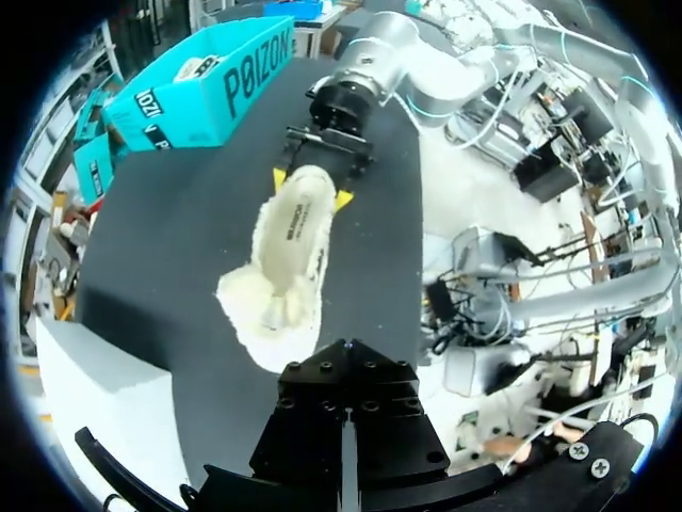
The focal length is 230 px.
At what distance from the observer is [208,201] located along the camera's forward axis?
0.29 m

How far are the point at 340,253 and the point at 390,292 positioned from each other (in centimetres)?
9.2

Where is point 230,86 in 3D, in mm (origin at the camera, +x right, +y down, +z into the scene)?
(-195, -293, 254)

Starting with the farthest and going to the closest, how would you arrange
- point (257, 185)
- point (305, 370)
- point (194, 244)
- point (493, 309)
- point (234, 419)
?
point (493, 309)
point (257, 185)
point (194, 244)
point (234, 419)
point (305, 370)

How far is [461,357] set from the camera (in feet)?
2.60

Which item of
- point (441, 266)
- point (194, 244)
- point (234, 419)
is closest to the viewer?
point (234, 419)

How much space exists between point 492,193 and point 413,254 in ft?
5.68

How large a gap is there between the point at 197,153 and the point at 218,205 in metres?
0.14

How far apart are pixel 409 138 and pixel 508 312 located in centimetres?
82.7

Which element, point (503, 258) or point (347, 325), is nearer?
point (347, 325)

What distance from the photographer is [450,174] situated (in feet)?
4.78

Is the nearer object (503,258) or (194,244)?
(194,244)

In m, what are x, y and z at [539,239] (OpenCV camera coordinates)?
(1.893, -0.220, 1.607)

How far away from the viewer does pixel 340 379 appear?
7.6cm

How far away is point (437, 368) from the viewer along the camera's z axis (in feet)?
3.03

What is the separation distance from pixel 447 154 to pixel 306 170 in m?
1.66

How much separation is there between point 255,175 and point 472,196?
1.61m

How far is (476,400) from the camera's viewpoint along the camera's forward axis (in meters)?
1.05

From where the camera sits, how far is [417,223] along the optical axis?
1.194ft

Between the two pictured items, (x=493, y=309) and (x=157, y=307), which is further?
(x=493, y=309)

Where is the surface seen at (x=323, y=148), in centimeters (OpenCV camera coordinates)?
(-3.6, -16.9, 30.7)

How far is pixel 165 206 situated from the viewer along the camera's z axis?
27.5 cm

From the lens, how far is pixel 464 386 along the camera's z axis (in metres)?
0.74
